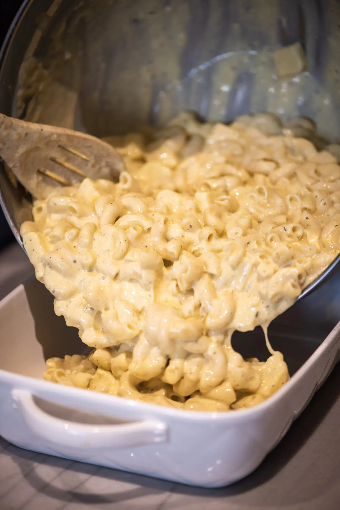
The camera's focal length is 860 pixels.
the casserole dish handle at (85, 431) tip-to-tip length ... 11.0 centimetres
